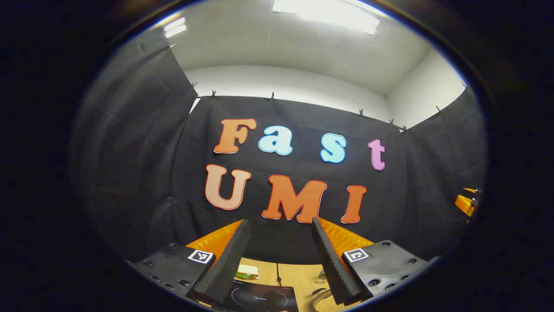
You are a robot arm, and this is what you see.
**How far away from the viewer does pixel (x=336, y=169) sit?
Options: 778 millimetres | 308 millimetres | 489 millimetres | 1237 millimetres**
778 millimetres

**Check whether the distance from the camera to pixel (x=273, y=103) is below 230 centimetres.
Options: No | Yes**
Yes

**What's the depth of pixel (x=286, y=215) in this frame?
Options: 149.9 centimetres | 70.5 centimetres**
70.5 centimetres

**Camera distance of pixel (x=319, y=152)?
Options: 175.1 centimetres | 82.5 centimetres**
82.5 centimetres

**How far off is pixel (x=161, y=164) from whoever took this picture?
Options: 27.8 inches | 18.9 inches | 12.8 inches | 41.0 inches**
27.8 inches

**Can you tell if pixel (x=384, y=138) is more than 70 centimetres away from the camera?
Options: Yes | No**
Yes

